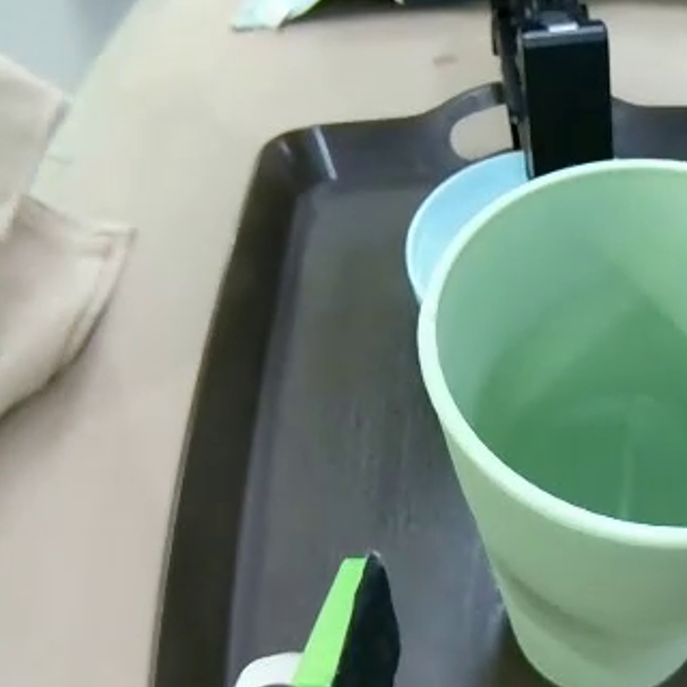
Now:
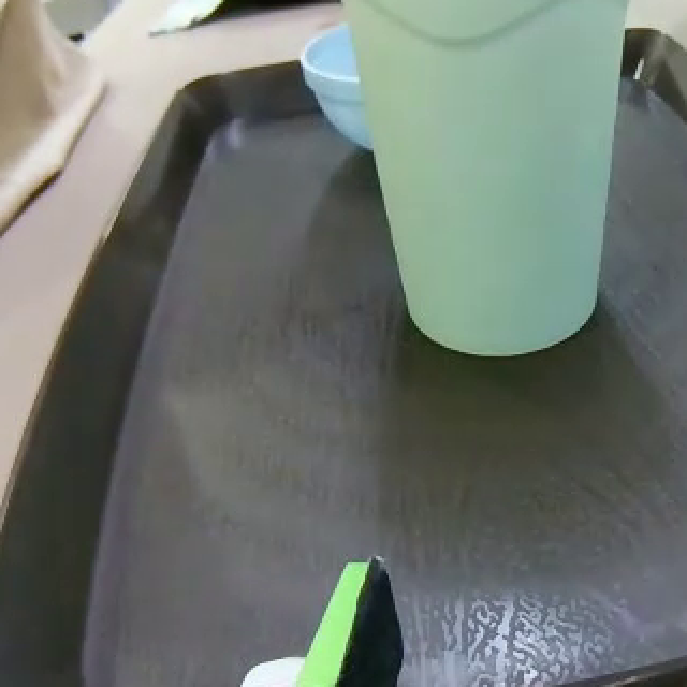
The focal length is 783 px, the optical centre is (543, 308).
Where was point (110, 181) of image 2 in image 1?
[183, 336]
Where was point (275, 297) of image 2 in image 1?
hidden
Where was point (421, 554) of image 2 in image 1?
out of view
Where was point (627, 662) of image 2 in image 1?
out of view
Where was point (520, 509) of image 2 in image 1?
out of view
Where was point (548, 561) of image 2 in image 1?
out of view
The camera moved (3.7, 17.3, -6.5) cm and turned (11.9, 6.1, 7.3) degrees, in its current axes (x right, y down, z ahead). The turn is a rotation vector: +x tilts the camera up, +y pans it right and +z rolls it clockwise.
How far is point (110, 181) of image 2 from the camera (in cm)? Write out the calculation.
Same point in image 1: (183, 336)
Lens distortion: too large to triangulate
Depth ≈ 37.4 cm
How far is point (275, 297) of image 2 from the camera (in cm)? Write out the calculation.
Same point in image 1: hidden, so can't triangulate
Depth ≈ 28.3 cm
